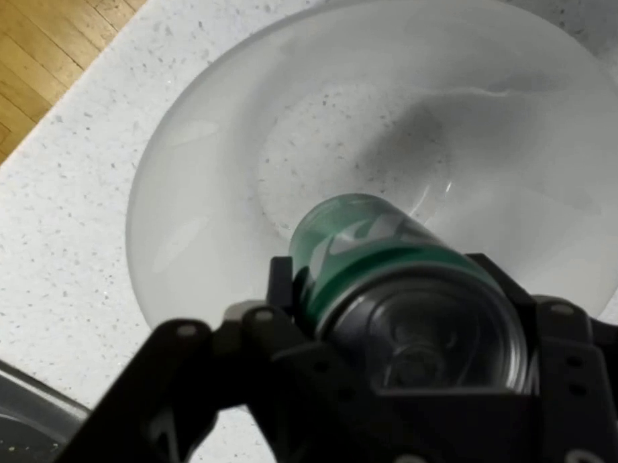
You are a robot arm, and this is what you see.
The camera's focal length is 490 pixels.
the spot at pixel (33, 21) depth estimate ... 99.1 cm
nearer item, the spot at pixel (85, 48) vs the spot at pixel (567, 354) ... the spot at pixel (567, 354)
sensor-to-spot at pixel (78, 72) distance ... 103.2 cm
